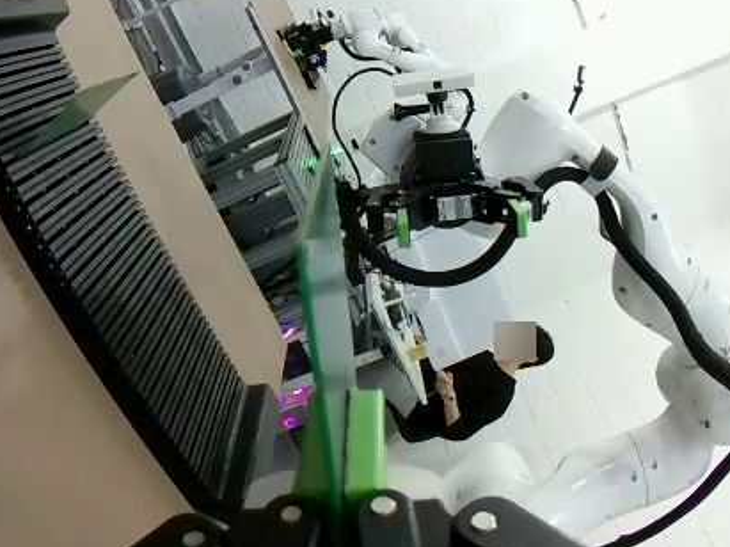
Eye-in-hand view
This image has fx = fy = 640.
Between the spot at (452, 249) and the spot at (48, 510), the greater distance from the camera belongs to the spot at (452, 249).
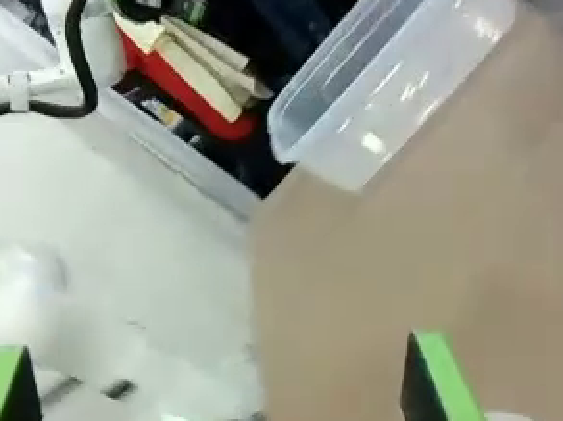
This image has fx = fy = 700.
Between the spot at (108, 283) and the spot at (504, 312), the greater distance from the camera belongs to the spot at (108, 283).
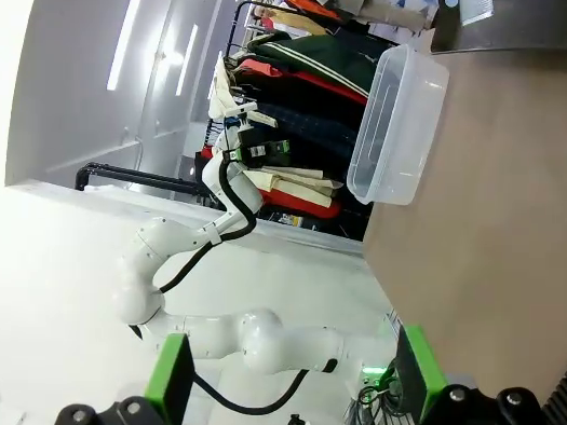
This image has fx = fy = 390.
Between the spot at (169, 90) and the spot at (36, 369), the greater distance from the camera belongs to the spot at (169, 90).
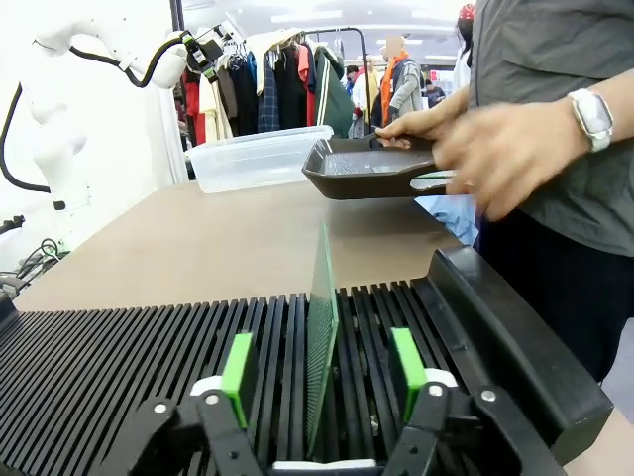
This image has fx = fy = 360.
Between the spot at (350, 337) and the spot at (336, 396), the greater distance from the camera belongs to the spot at (350, 337).
